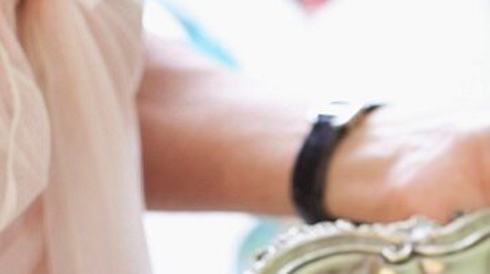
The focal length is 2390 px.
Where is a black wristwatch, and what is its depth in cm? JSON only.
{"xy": [322, 156], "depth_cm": 78.2}
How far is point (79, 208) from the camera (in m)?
0.702
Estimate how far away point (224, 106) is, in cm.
79.3
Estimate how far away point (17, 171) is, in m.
0.673
